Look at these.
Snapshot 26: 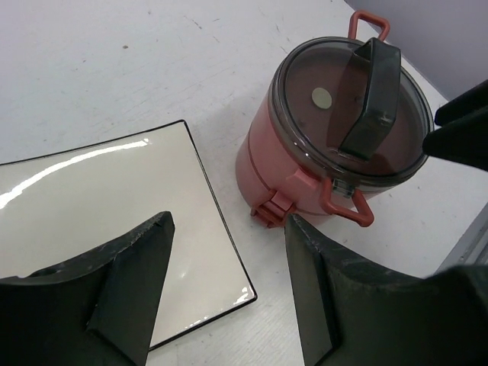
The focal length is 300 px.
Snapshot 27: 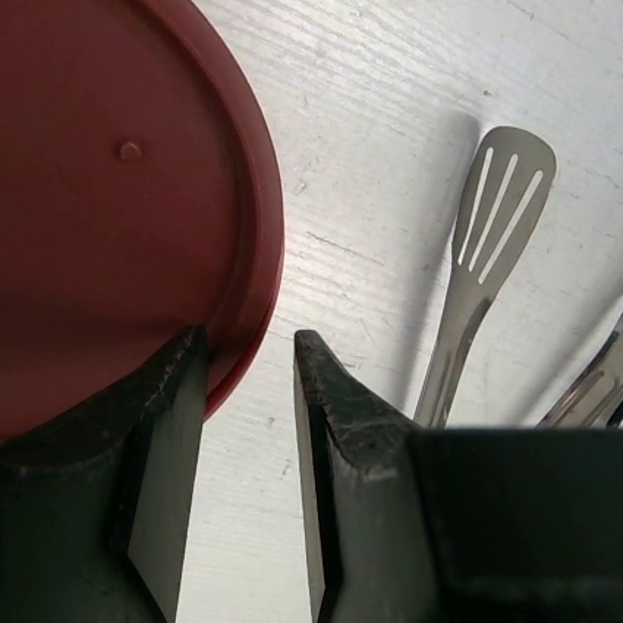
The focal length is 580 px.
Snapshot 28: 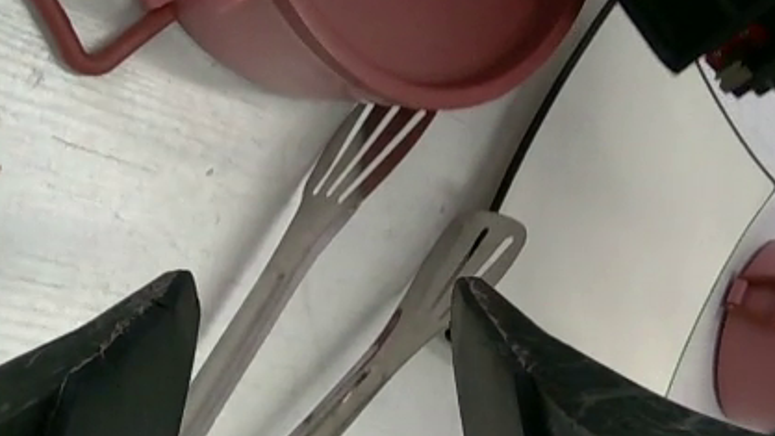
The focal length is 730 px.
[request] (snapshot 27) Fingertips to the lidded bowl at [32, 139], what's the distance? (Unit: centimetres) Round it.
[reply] 7
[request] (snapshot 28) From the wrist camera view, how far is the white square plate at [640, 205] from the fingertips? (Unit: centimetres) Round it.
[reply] 31
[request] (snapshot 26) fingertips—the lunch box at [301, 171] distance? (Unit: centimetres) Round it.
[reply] 10
